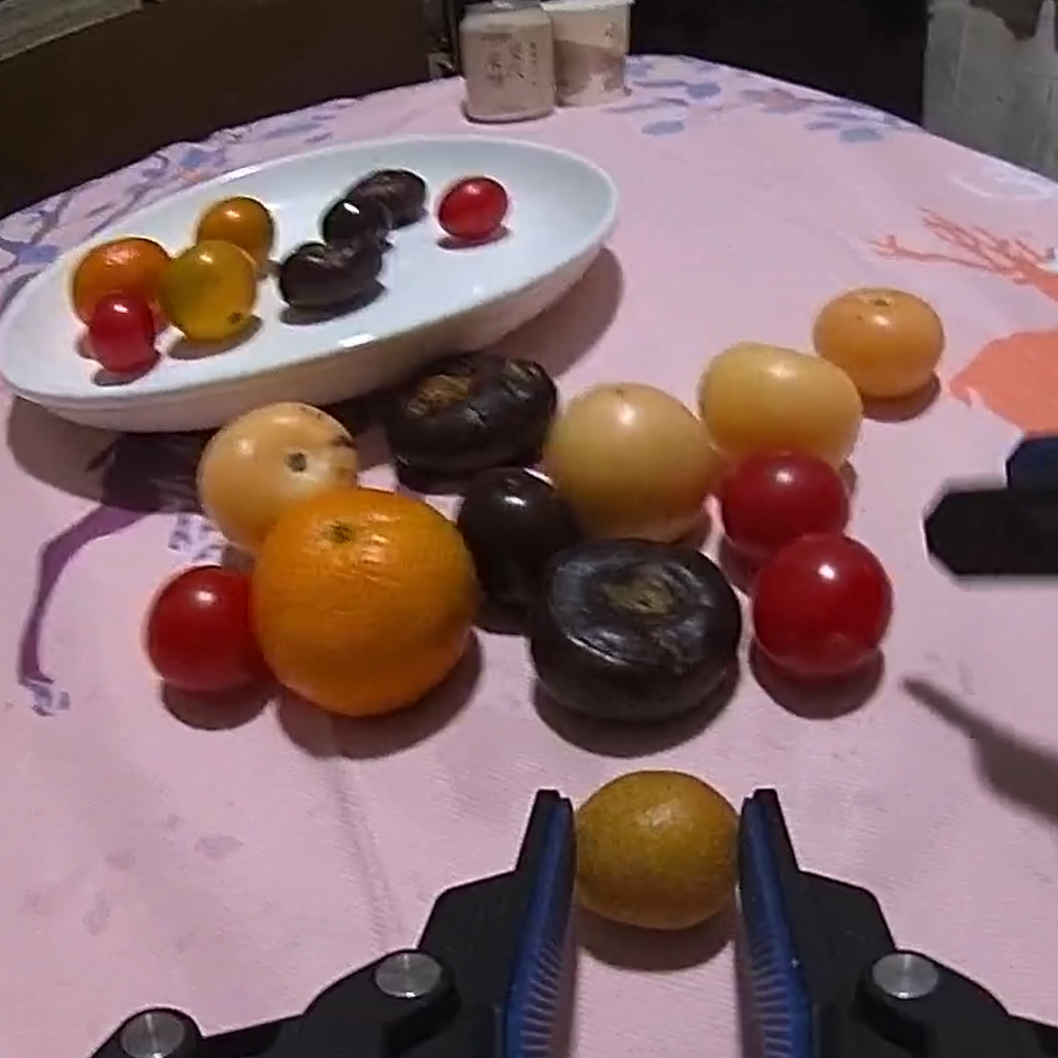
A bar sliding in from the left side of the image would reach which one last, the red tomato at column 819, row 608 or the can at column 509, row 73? the red tomato
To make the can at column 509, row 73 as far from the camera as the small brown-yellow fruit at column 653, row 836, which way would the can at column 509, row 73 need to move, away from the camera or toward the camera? toward the camera
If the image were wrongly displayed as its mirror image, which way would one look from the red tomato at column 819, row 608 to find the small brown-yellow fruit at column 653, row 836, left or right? right
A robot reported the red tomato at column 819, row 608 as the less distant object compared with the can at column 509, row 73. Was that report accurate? yes
